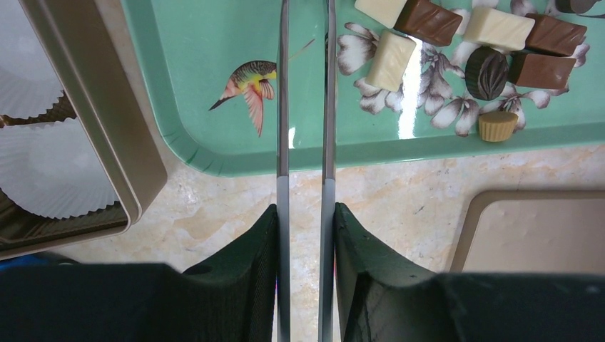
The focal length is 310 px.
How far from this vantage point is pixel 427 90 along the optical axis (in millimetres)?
220

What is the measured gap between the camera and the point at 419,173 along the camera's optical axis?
254mm

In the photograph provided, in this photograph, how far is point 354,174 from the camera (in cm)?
25.0

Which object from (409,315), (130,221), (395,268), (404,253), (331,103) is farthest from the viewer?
(404,253)

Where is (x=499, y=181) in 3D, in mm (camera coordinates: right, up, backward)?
(164, -9, -262)

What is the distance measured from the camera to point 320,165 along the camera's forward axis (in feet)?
0.743

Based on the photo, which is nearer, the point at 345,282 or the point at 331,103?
the point at 345,282

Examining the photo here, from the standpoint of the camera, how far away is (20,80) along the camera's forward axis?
0.643 ft

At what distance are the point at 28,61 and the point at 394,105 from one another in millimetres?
244

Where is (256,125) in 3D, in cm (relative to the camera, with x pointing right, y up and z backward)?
(-3.7, 3.3, -22.3)

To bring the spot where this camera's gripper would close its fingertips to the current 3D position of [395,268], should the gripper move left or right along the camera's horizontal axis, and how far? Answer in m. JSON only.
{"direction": "right", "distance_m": 0.021}

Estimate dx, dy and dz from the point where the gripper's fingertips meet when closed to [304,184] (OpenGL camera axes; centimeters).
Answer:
(-0.2, 0.8, -10.2)

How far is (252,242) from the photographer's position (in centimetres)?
9.5

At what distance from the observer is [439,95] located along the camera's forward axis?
22.2 centimetres

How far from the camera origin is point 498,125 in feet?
0.713

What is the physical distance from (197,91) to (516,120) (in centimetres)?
22.6

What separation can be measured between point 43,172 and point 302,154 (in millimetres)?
188

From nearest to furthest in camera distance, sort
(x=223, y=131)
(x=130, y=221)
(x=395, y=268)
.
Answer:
(x=395, y=268) → (x=130, y=221) → (x=223, y=131)

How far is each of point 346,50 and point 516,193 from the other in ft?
0.642

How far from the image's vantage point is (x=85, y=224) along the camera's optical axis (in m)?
0.199

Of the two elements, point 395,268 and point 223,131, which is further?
point 223,131

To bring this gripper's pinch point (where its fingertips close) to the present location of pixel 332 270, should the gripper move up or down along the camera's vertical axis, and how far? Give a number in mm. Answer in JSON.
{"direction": "down", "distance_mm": 19}

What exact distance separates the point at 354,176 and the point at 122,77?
0.180m

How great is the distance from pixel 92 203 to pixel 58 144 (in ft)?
0.157

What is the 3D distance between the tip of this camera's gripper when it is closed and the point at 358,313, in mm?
79

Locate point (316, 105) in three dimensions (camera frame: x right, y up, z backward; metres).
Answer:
(0.006, 0.046, -0.220)

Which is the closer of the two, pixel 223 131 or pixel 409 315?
pixel 409 315
